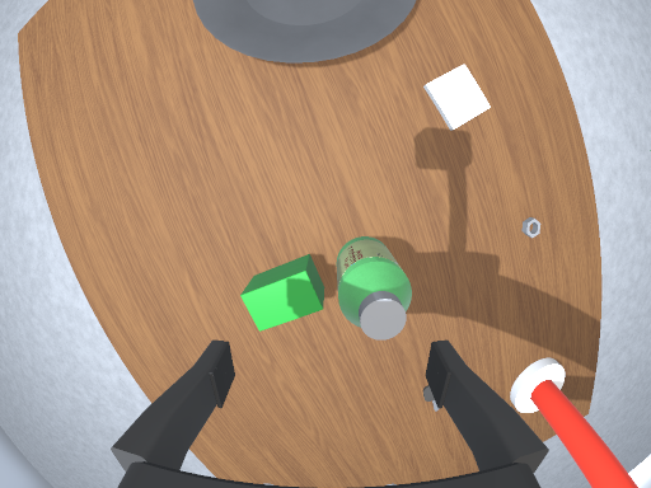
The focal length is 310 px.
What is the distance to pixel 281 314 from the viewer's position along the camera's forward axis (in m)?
0.27

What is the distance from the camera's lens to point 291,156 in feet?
0.94

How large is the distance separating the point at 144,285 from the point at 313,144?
25.1 cm

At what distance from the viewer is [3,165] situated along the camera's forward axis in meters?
1.08

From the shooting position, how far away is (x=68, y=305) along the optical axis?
4.150 ft

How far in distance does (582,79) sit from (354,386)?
1620mm

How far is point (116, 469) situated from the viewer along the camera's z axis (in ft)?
5.33

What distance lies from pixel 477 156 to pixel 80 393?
234.8cm

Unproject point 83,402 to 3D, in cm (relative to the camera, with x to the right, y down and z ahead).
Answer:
(-161.9, 105.8, 144.3)

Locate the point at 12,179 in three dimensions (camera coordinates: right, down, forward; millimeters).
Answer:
(-1791, -367, 1102)

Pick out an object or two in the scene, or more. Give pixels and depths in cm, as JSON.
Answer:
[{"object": "tile", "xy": [457, 97], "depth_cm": 26.2}, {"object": "nut", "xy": [527, 226], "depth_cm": 29.0}, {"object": "bottle", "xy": [373, 287], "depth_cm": 20.6}, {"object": "block", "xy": [284, 292], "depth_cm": 26.3}]

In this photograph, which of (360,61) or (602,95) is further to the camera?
(602,95)

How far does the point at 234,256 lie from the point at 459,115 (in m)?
0.27

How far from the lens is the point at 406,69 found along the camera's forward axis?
0.27 meters

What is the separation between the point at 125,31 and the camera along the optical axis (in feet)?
0.82

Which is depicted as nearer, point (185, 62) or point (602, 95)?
point (185, 62)

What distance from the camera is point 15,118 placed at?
1020mm

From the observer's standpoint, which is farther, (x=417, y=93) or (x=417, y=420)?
(x=417, y=420)
